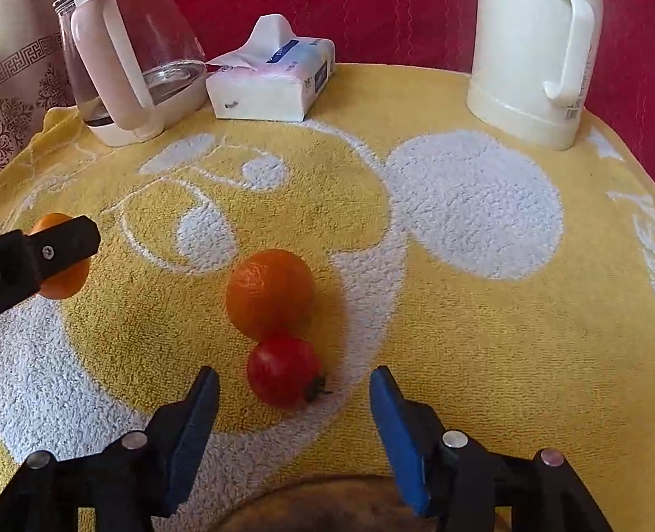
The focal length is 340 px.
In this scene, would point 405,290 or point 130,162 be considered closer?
point 405,290

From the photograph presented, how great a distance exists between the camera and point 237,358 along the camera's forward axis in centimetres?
14.5

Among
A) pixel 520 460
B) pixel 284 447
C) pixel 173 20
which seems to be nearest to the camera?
pixel 520 460

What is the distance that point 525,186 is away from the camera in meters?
0.213

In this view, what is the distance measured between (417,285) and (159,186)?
0.188 metres

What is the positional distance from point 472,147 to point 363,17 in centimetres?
49.4

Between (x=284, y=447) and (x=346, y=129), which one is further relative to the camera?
(x=346, y=129)

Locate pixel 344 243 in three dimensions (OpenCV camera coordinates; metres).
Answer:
(0.009, -0.012, 0.185)

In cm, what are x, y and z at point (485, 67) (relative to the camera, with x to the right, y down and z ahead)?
(15.1, -18.5, 25.7)

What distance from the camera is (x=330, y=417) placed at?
12.8 centimetres

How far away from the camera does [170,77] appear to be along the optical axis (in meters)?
0.283

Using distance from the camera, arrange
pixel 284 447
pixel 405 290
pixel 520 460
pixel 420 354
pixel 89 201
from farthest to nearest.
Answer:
pixel 89 201 > pixel 405 290 > pixel 420 354 > pixel 284 447 > pixel 520 460

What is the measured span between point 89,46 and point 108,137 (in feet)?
0.430

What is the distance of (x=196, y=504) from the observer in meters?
0.103

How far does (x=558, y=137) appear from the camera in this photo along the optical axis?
0.819 feet

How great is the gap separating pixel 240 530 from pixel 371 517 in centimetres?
4.1

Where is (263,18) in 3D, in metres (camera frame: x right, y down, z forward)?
(-0.062, -0.277, 0.304)

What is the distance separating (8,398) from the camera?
12.3 cm

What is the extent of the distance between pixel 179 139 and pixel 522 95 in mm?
310

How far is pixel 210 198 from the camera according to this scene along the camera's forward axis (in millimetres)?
209

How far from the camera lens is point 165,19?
0.246 m

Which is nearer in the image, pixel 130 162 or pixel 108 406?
pixel 108 406

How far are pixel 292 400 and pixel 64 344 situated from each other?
0.138 meters
